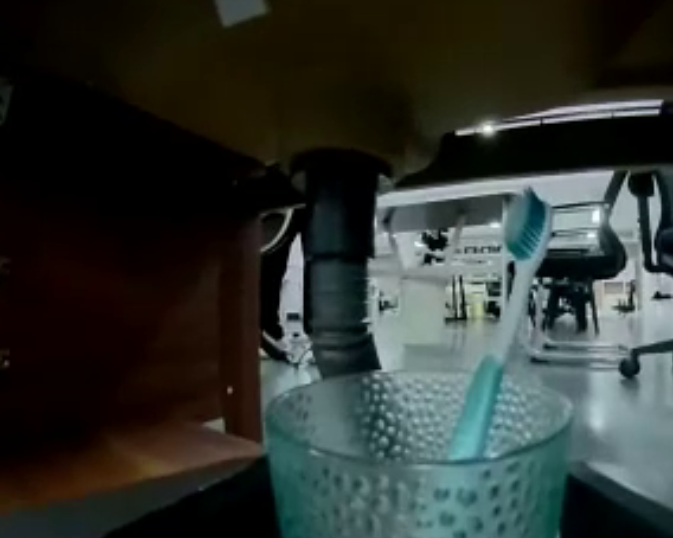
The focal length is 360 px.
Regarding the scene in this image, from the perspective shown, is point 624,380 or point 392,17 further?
point 624,380

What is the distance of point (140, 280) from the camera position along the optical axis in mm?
387

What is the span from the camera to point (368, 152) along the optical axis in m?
0.183

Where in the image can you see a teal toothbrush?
(479, 406)

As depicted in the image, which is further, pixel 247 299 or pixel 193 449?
pixel 247 299

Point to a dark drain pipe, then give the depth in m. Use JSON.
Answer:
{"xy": [342, 266], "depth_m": 0.185}

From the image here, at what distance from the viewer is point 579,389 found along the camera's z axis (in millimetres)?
831

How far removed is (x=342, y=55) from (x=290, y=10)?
3.0 cm

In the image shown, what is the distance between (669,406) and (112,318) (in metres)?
1.077

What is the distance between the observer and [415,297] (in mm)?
1900

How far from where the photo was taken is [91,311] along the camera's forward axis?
0.338m

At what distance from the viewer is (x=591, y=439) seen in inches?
21.11

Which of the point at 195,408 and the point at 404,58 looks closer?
the point at 404,58

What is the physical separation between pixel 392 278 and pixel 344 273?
71.42 inches

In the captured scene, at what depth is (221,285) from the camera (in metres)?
0.477

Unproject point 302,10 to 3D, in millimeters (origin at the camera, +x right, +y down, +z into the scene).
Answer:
(-19, -108, 136)

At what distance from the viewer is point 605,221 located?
1.124 m

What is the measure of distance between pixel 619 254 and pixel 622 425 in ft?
2.557

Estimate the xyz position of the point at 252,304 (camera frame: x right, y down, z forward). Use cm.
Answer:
(-12.1, 5.0, 52.0)
